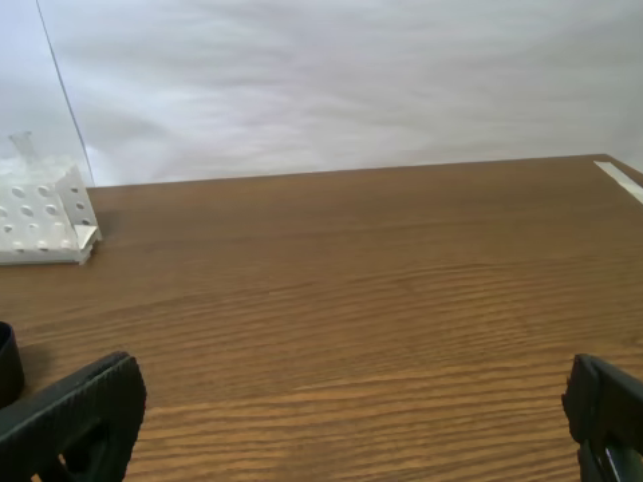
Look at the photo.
Find the rack and give the pixel.
(7, 216)
